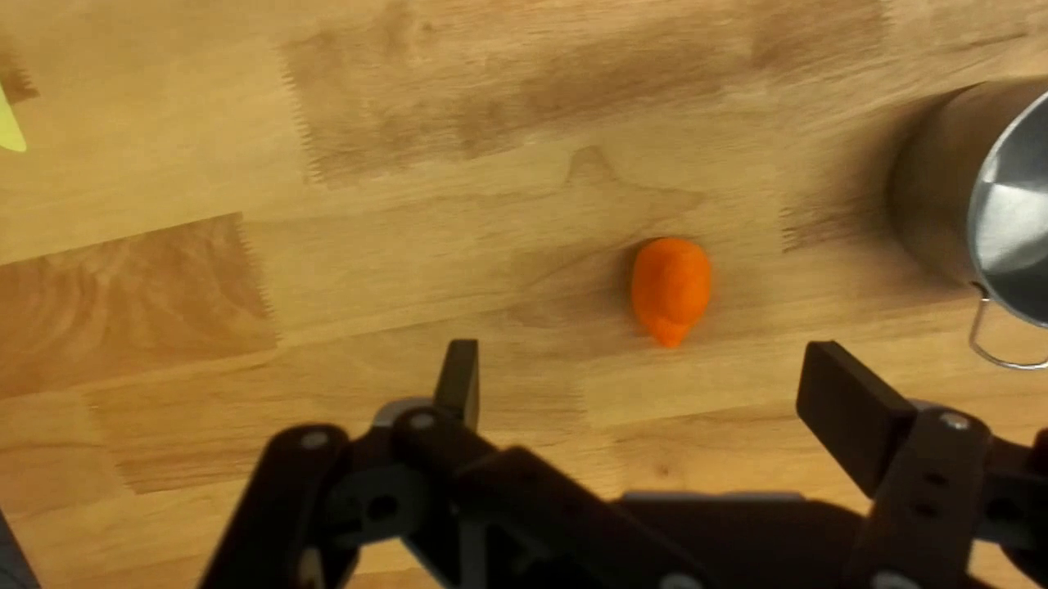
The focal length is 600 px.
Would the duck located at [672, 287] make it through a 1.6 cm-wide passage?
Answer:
nope
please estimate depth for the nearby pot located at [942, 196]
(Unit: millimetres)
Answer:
229 mm
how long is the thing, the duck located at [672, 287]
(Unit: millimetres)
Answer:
51 mm
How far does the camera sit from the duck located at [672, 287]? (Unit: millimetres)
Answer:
258 mm
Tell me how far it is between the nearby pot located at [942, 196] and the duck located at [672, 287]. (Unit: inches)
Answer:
4 in
